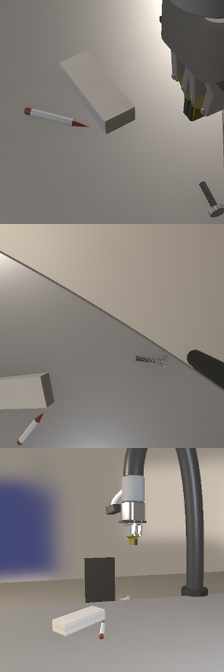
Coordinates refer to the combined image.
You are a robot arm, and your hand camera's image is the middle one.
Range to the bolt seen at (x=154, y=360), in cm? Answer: 25.8 cm.
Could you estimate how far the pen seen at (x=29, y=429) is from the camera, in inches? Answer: 11.8 in.
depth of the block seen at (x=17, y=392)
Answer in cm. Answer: 28.0 cm.
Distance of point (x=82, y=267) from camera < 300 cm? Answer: Yes.
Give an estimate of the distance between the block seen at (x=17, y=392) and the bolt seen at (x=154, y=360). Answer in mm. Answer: 202 mm.
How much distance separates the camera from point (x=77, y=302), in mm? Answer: 286 mm.
